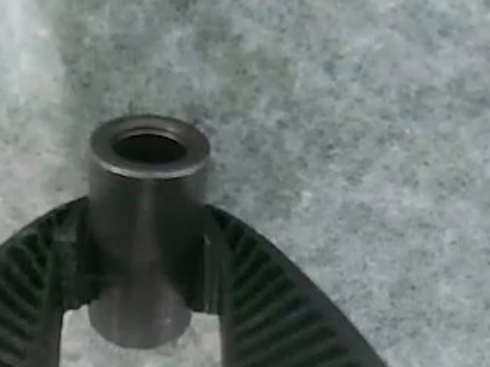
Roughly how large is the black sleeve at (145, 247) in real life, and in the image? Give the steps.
Actual size ~ 4.0 cm
Opposite edges: (141, 349), (151, 116)
Size in pixels = sqrt((151 - 141)**2 + (349 - 116)**2) = 233 px
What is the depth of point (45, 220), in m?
0.12
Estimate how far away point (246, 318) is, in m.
0.10
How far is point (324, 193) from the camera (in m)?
0.13
